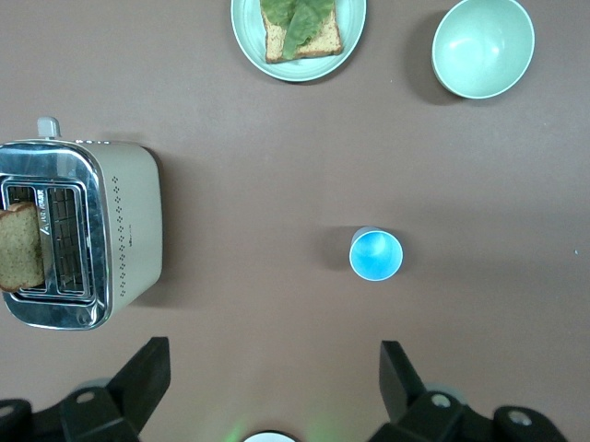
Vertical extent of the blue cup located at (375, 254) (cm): 7.4
